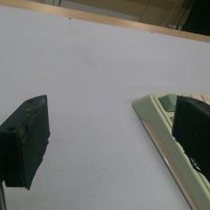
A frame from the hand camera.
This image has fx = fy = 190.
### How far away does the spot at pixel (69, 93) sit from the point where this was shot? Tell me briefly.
21.6 centimeters or so.

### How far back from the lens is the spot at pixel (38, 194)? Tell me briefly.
About 13.2 centimeters.

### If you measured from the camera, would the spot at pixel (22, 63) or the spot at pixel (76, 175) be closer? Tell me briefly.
The spot at pixel (76, 175).

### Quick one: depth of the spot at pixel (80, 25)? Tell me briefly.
The camera is 34.9 centimeters from the spot at pixel (80, 25).

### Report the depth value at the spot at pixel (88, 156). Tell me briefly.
Estimated at 16.9 centimeters.

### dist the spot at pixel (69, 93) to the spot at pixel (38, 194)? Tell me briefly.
They're about 11.4 centimeters apart.

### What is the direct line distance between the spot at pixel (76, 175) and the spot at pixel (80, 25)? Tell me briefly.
Close to 28.4 centimeters.

